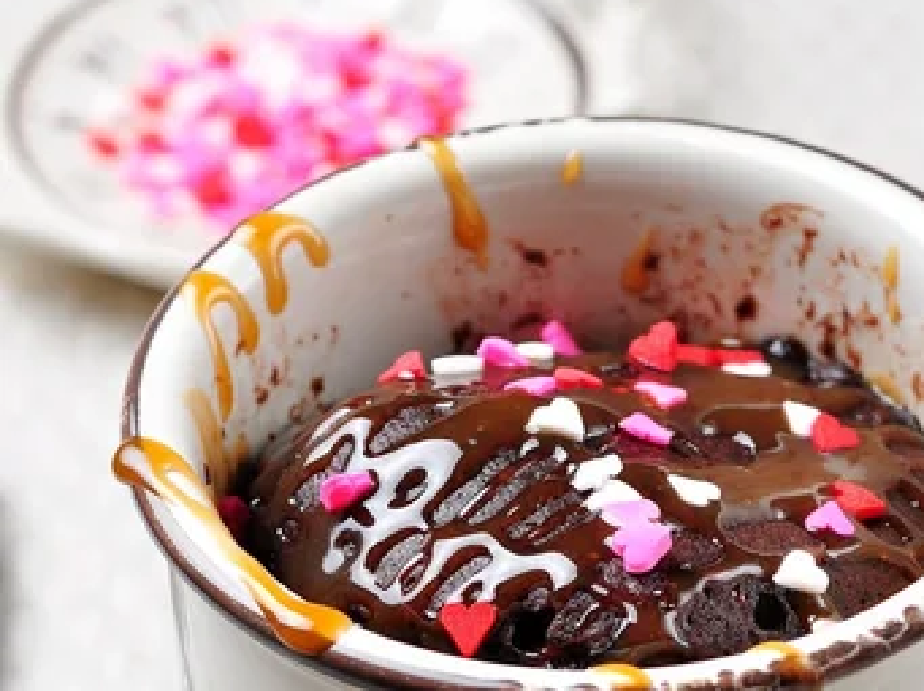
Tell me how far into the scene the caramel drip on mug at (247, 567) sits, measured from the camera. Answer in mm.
316 mm
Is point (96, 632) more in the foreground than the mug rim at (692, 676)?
No
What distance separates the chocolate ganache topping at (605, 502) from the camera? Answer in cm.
32.9 cm
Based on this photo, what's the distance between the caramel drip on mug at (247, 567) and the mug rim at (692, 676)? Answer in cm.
4.3 cm
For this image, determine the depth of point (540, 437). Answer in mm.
339 mm
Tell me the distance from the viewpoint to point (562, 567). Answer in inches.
12.8 in
